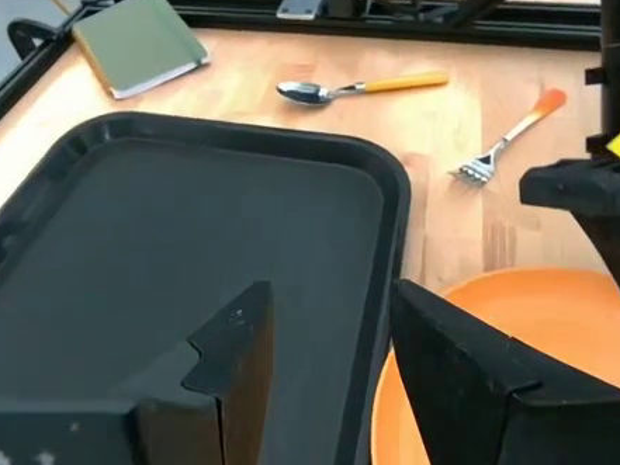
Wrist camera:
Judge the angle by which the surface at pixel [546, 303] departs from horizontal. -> about 45°
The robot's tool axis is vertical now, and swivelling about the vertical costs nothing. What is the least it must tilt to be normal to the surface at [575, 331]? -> about 5°
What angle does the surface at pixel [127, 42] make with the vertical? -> about 83°
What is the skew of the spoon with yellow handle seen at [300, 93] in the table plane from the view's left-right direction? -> about 7°
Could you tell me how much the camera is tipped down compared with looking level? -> about 53°
